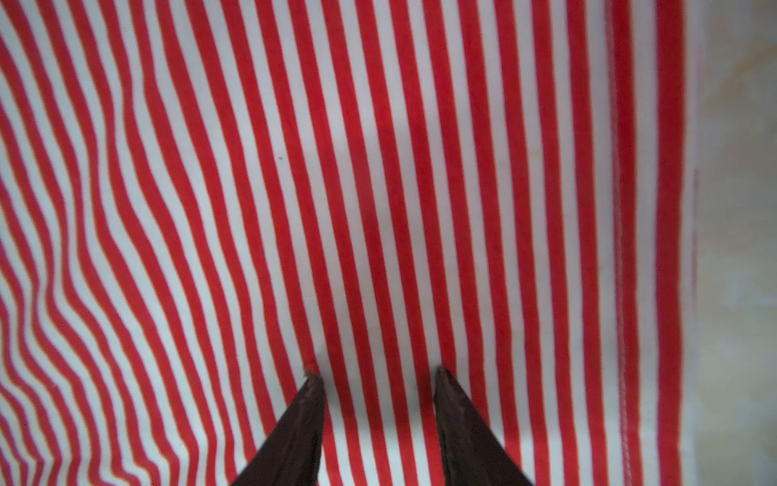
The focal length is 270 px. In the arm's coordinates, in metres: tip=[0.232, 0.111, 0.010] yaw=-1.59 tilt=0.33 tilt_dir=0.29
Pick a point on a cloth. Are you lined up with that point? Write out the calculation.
Cloth: at (360, 191)
Going straight down, the gripper lands at: (376, 383)
Gap right in the image ≈ -0.004 m
Gap up in the image ≈ 0.063 m
Image right, in the arm's axes = (cos(yaw), sin(yaw)) = (cos(-1.59), sin(-1.59)) = (-0.019, -1.000)
Image up, in the arm's axes = (-sin(yaw), cos(yaw)) = (1.000, -0.019)
Move = gap right · image right + gap up · image up = -0.004 · (-0.019, -1.000) + 0.063 · (1.000, -0.019) = (0.063, 0.003) m
Goal = tip + move = (0.232, 0.111) + (0.063, 0.003) = (0.295, 0.114) m
Distance to move = √(0.063² + 0.003²) = 0.063 m
Lined up (within 0.02 m)? 0.063 ≥ 0.02, so no
